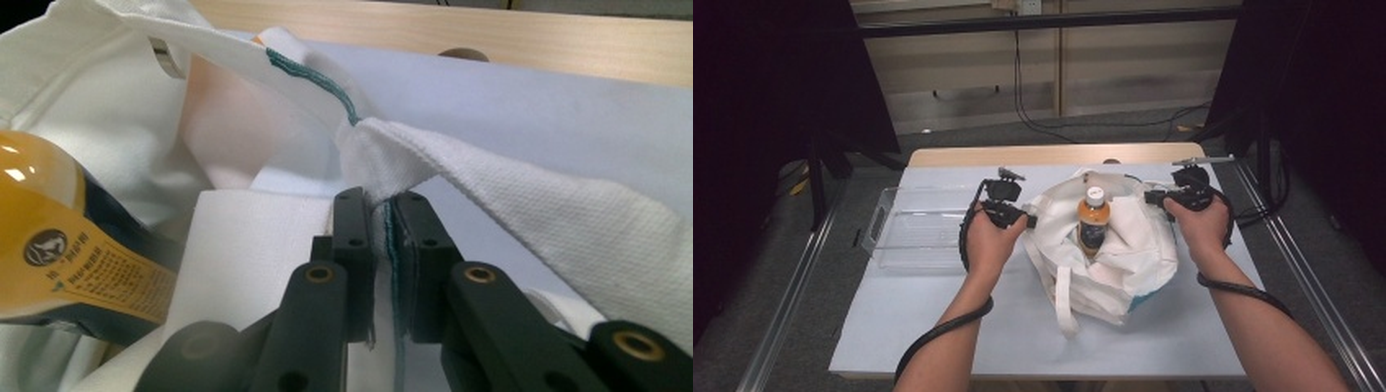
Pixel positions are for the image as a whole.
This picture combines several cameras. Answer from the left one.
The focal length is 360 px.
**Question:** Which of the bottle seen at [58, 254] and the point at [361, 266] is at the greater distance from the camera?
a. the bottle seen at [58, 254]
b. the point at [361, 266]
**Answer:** a.

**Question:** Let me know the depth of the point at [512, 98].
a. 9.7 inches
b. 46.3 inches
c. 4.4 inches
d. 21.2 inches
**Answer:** a.

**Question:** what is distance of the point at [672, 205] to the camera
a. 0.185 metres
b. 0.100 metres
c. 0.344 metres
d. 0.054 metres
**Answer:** a.

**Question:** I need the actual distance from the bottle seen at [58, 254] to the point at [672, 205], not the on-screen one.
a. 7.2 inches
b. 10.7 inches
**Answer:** b.

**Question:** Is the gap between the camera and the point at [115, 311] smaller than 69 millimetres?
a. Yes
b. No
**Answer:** b.

